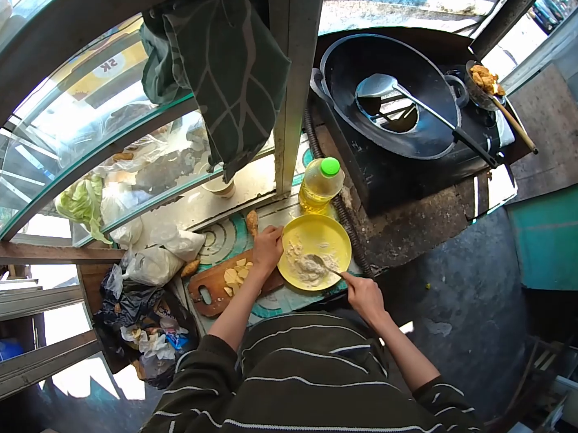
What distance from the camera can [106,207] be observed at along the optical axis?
1.695 ft

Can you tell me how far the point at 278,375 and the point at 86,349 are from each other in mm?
489

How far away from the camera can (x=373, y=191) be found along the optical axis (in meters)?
0.570

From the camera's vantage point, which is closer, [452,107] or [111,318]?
[111,318]

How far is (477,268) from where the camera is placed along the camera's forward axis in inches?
54.16

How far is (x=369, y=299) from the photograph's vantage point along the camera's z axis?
0.465 meters

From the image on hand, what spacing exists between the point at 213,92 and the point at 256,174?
471 mm

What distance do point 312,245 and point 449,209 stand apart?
0.433m

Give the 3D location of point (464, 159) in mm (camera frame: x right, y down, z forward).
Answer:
(524, -174, 599)

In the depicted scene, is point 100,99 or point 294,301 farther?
point 294,301

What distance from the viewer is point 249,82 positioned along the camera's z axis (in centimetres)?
14.6

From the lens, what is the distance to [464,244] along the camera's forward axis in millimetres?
1368

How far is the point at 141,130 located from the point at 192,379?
0.974 ft

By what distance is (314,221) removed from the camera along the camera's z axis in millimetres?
606

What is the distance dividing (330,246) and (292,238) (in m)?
0.095

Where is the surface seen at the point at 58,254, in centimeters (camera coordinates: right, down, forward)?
(-40.8, 6.2, 30.1)

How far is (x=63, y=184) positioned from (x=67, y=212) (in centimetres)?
21.5

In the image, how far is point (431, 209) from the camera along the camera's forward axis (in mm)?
637

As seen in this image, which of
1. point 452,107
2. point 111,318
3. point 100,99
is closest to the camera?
point 100,99

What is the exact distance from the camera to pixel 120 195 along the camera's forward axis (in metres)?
0.551

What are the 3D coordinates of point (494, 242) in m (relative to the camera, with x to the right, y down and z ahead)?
(1.529, 0.162, 1.389)

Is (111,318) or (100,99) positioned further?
(111,318)

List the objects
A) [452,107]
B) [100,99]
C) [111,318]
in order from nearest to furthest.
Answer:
[100,99]
[111,318]
[452,107]
